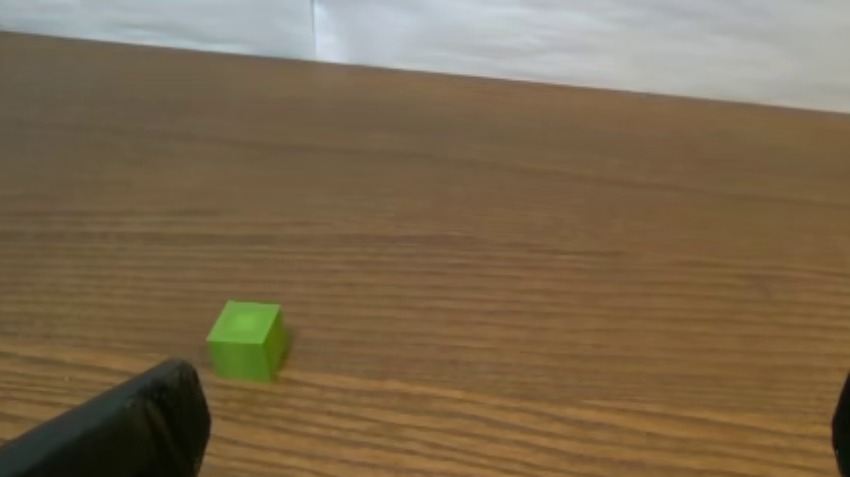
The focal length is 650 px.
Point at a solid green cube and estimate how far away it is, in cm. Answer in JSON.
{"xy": [248, 340], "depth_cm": 29.6}
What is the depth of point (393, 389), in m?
0.31
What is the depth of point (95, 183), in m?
0.43
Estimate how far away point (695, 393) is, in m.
0.32
